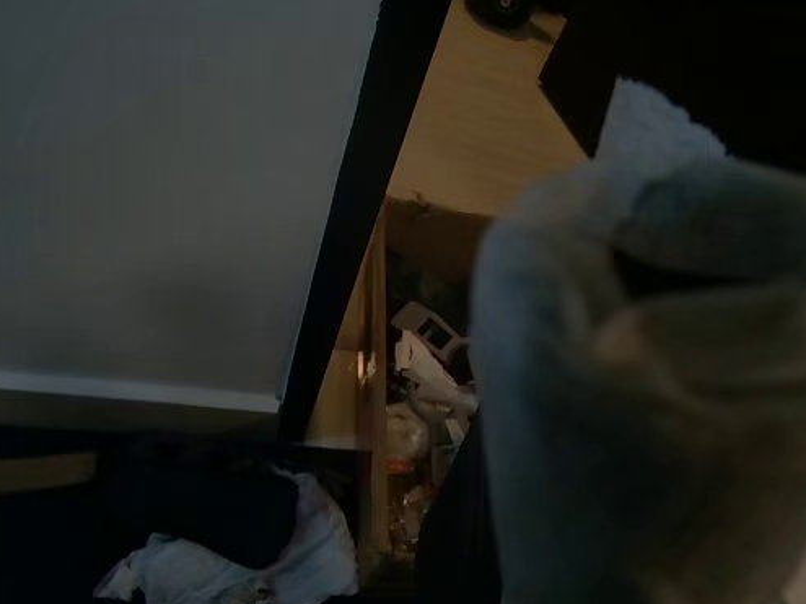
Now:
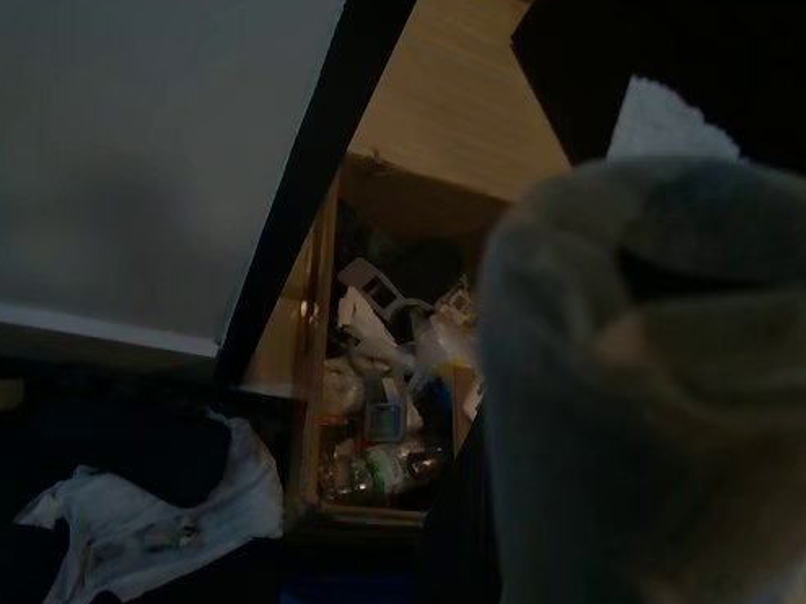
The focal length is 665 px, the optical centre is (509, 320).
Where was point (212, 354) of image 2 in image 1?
[274, 409]
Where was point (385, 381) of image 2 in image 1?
[448, 423]
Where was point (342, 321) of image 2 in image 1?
[400, 365]
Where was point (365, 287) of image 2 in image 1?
[420, 329]
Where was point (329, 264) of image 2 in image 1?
[382, 311]
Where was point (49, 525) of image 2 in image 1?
[126, 596]
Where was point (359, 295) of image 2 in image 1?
[414, 338]
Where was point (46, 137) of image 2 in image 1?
[100, 197]
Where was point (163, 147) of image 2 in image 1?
[211, 193]
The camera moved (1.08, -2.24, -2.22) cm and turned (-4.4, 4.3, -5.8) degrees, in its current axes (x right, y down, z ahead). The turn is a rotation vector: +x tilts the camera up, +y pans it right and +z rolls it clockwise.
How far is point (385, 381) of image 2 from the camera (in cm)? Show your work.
Match in image 1: (448, 423)
Lens distortion: small
Without the rotation = (448, 423) rotated by (4.4, -4.3, 5.8) degrees = (390, 363)
Shift in y = 363 − 381 = -18 px
Pixels from centre = 363 − 320 = 43 px
Depth = (focal length × move down − pixels from centre × move ahead) / shift = (665 × (-2.24) − 43 × (-2.22)) / (-18) = (-1489.6 − (-95.46)) / (-18) = -1394.14 / (-18) = 77.5 cm
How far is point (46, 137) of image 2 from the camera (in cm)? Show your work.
Match in image 1: (100, 197)
Lens distortion: small
Without the rotation = (100, 197) rotated by (4.4, -4.3, 5.8) degrees = (37, 89)
Shift in y = 89 − 137 = -48 px
Pixels from centre = 89 − 320 = -231 px
Depth = (focal length × move down − pixels from centre × move ahead) / shift = (665 × (-2.24) − (-231) × (-2.22)) / (-48) = (-1489.6 − 512.82) / (-48) = -2002.42 / (-48) = 41.7 cm
